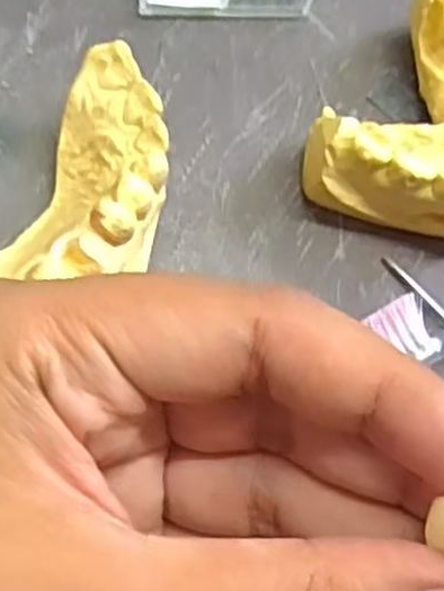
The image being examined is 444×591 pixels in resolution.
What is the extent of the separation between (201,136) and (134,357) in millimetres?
109

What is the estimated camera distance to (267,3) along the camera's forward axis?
0.216 metres

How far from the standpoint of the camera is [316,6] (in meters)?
0.220

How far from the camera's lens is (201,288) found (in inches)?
4.43

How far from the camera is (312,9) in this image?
0.721ft

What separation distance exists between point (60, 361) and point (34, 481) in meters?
0.017

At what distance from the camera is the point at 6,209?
0.192 m

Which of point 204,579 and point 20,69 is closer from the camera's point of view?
point 204,579

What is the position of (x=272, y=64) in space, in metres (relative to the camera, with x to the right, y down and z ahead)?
(0.013, -0.059, 0.215)

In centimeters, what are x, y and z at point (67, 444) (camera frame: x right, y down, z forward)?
(-2.2, 2.1, 10.9)

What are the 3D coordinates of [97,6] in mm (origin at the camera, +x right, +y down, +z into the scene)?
(-32, -72, 208)

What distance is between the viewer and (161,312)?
0.365ft

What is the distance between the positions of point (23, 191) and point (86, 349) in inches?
3.74

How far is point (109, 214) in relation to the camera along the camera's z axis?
17.0 cm

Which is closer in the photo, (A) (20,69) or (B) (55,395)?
(B) (55,395)

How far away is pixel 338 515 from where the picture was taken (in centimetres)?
12.2

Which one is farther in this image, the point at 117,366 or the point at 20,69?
the point at 20,69

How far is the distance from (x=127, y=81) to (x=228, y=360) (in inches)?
3.76

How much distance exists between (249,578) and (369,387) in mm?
31

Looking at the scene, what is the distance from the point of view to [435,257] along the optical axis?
21.5 cm

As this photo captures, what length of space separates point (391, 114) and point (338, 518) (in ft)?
0.424
